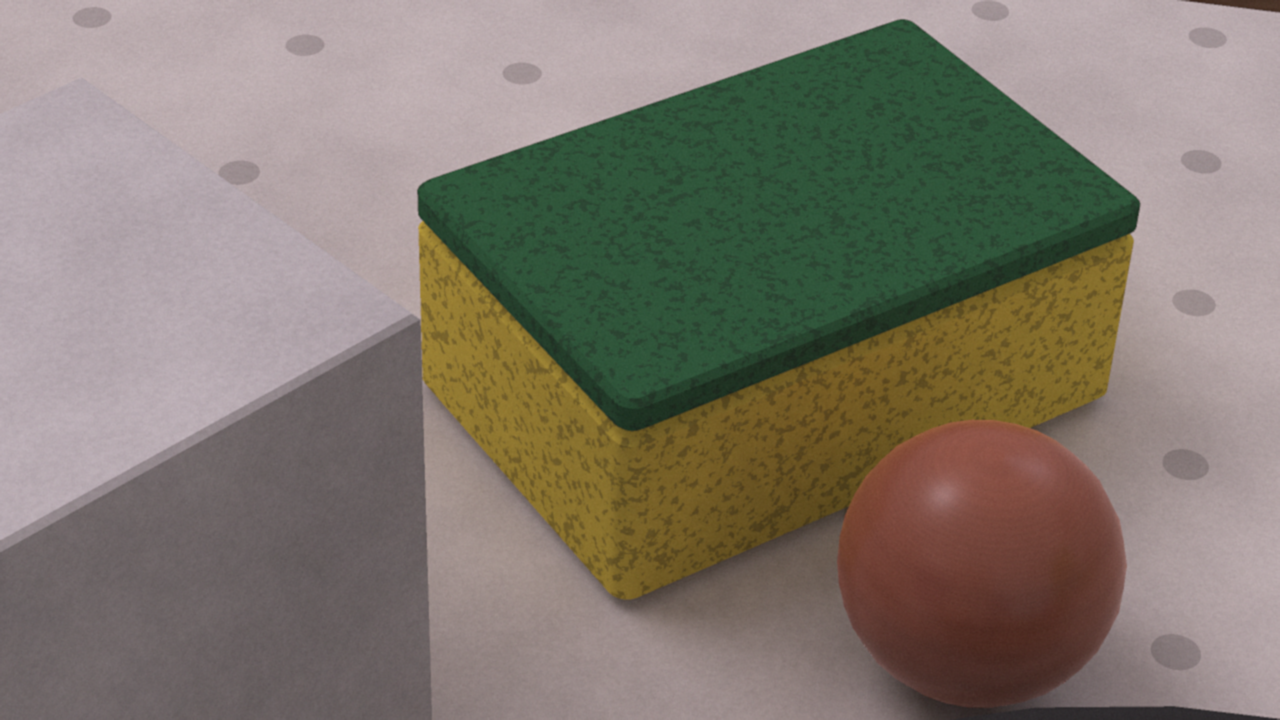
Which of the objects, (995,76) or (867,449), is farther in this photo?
(995,76)

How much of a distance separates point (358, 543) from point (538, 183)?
0.297 feet

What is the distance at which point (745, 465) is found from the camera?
0.396 metres

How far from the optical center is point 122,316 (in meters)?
0.324

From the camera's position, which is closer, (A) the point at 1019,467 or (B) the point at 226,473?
(B) the point at 226,473

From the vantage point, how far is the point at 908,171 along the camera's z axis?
0.418 m

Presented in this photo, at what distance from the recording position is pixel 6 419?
0.310m

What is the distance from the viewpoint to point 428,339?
1.402 feet

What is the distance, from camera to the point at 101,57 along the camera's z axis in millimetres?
507

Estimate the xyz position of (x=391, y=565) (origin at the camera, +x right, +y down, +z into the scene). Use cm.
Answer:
(-3.1, 2.6, 34.7)

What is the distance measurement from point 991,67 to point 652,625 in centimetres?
16.1

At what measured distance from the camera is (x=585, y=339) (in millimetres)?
385

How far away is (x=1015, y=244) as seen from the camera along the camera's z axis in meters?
0.405

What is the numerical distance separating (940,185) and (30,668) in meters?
0.169

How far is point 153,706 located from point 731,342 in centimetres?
10.2

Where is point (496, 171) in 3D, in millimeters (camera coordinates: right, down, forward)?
(-22, -29, 415)

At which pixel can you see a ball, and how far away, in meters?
(981, 563), 0.361 meters

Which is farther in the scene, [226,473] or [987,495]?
[987,495]
